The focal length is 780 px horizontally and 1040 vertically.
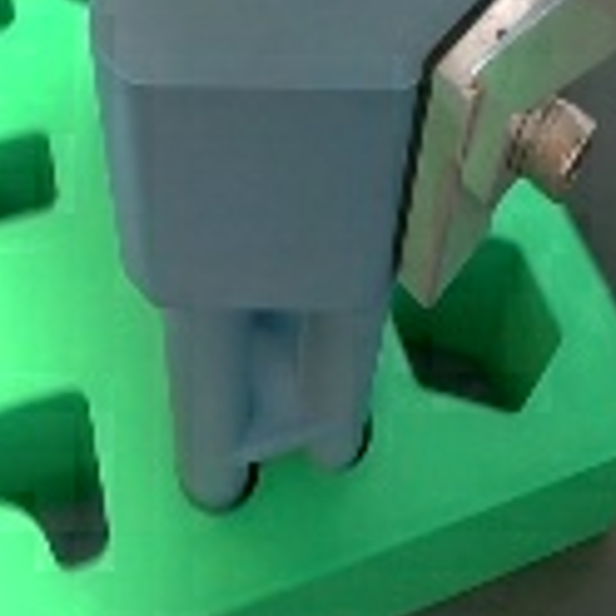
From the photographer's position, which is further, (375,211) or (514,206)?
(514,206)

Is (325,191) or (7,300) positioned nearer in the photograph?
(325,191)

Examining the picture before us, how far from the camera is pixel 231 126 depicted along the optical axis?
114 mm

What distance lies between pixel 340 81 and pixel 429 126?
0.053 ft

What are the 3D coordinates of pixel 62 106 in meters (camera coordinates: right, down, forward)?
(-0.083, -0.051, 0.256)

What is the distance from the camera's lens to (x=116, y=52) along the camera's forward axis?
11.0 cm

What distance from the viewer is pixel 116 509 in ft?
0.640

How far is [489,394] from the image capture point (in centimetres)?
27.8

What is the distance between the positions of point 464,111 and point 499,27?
1.3cm

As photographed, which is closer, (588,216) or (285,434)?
(285,434)

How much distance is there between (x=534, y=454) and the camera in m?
0.215

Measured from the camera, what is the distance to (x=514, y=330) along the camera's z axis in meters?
0.259

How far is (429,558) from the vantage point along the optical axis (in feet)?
0.708

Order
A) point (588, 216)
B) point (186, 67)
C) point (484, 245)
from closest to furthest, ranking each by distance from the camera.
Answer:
point (186, 67)
point (484, 245)
point (588, 216)

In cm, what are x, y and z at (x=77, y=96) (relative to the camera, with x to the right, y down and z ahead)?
(-7.9, -5.4, 25.9)

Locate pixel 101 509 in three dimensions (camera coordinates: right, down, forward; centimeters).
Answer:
(-6.5, 4.8, 24.4)

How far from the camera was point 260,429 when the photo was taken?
188 millimetres

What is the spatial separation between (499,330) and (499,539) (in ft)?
0.197

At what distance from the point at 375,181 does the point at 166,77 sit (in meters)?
0.035

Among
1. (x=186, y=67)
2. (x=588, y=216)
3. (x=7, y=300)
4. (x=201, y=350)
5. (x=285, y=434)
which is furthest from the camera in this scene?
(x=588, y=216)

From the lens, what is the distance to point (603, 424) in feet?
0.724

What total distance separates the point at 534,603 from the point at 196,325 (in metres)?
0.149

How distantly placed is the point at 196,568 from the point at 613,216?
19.8 cm
